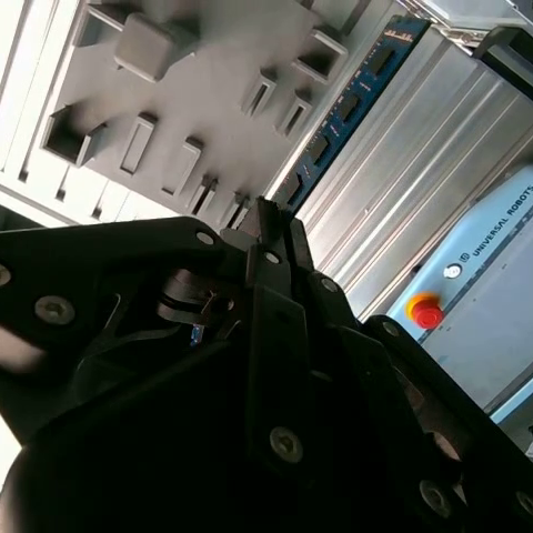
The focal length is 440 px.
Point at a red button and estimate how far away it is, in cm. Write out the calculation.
Position in the image: (428, 315)
Edges: (419, 302), (435, 328)
Apparent size = √((435 - 419)² + (328 - 302)²) = 31 px
Real size ≈ 3.1 cm
Distance = focal length · real size / apparent size = 440 · 3.1 / 31 = 44.0 cm
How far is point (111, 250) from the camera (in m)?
0.097
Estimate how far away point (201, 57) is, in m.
0.375
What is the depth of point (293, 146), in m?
0.413
